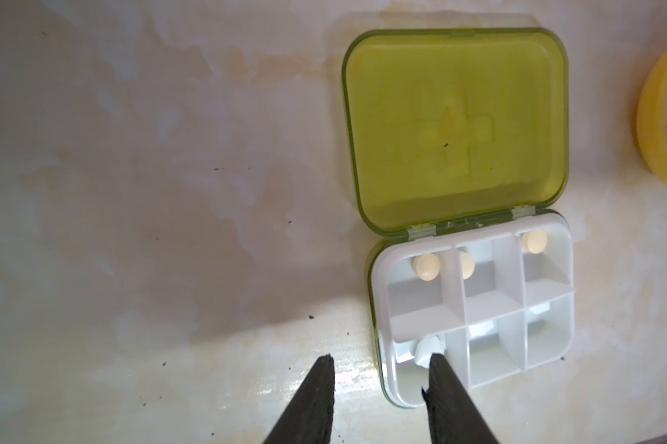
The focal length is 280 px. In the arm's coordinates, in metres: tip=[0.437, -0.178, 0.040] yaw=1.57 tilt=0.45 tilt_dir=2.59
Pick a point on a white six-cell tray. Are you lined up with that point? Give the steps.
White six-cell tray: at (502, 337)
Where the gripper would land: (360, 339)
Offset right in the picture ≈ 0.067 m
Offset up in the picture ≈ -0.004 m
Picture right, in the arm's axes = (cos(yaw), sin(yaw)) = (cos(1.57), sin(1.57)) = (0.001, 1.000)
Picture up, in the arm's axes = (-sin(yaw), cos(yaw)) = (-1.000, 0.001)
Move = offset right × picture right + offset up × picture up = 0.067 × (0.001, 1.000) + (-0.004) × (-1.000, 0.001) = (0.004, 0.067) m
Target = tip + move = (0.437, -0.178) + (0.004, 0.067) = (0.441, -0.111) m
Length of the move = √(0.004² + 0.067²) = 0.067 m
Lined up (within 0.02 m)? 0.067 ≥ 0.02, so no
